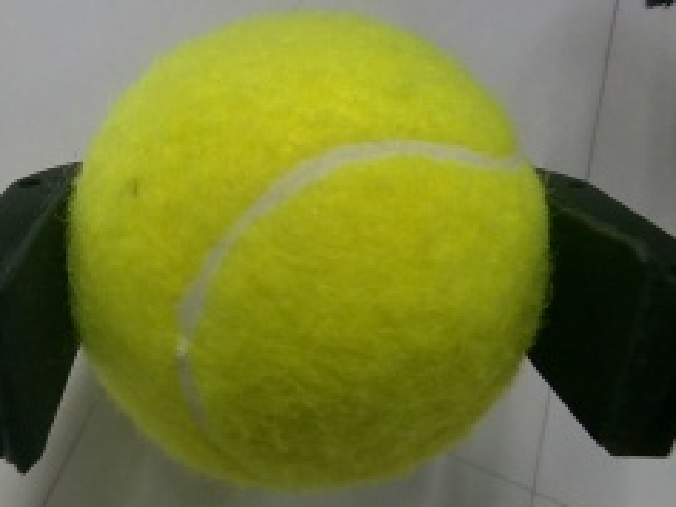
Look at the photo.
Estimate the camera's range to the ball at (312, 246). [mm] 55
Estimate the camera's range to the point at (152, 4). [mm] 162
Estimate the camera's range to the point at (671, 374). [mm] 84
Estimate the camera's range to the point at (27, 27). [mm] 146
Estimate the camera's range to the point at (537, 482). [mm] 141
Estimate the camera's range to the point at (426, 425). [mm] 67
